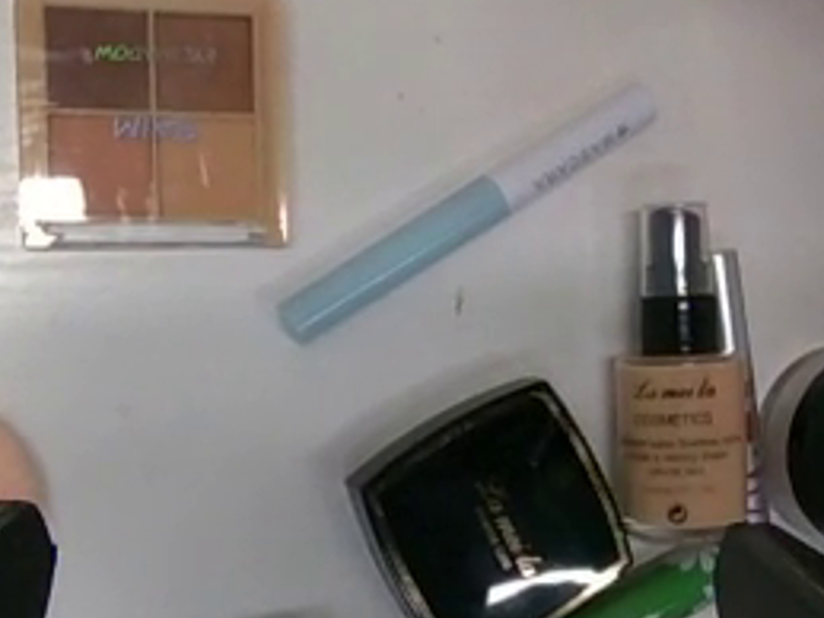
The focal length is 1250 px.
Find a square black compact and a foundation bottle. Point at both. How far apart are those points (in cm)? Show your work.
Square black compact: at (494, 527), depth ≈ 34.3 cm
Foundation bottle: at (685, 441), depth ≈ 34.4 cm
Difference across the image ≈ 5.8 cm
Depth difference = 34.4 - 34.3 = 0.1 cm
Distance = √(difference across the image² + depth difference²) = √(5.8² + 0.1²) = 5.8 cm
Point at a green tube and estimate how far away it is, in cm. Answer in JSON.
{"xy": [669, 590], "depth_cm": 36.4}
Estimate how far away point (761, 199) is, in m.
0.38
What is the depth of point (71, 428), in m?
0.33
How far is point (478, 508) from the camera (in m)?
0.34
